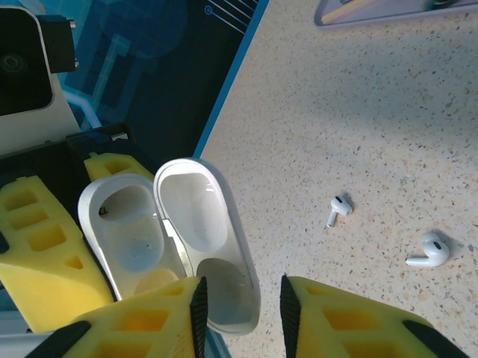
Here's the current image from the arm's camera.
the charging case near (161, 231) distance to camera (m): 0.105
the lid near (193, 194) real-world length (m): 0.060
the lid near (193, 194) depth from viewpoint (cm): 9.4
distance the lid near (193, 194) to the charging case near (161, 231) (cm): 2.2
